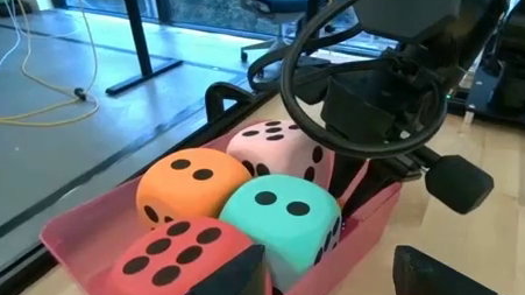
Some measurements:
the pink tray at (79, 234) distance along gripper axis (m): 0.195
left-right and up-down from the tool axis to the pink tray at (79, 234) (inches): left by 7.6, then down by 3.4
